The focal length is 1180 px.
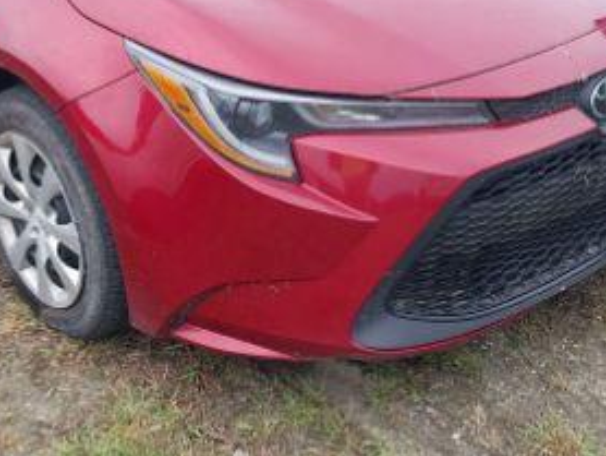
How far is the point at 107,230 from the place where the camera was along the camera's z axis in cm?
271

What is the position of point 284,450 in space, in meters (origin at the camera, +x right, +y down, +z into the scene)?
(-0.05, 0.50, 2.71)

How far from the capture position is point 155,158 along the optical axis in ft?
8.17

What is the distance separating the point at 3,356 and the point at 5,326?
0.14m

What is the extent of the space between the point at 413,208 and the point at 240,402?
2.39 ft

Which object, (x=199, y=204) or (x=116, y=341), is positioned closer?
(x=199, y=204)

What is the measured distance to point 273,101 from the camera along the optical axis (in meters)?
2.41

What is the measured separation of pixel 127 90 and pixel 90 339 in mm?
753

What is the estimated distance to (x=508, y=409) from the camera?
285 centimetres

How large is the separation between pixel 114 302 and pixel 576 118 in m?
1.15

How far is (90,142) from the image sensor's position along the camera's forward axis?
102 inches

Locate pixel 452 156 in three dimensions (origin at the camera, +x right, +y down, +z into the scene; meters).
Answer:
(0.30, -0.15, 2.42)

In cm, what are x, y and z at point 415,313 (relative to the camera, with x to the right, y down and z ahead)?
(24, 18, 260)

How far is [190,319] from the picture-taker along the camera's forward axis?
2685 millimetres

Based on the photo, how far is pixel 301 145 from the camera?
2.41 metres

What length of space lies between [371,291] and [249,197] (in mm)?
320

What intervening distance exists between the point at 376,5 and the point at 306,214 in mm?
515

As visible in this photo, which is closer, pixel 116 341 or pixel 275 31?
pixel 275 31

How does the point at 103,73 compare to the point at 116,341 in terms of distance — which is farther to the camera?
the point at 116,341

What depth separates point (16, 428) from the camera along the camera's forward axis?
2.76 m

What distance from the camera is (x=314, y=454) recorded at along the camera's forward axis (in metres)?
2.70
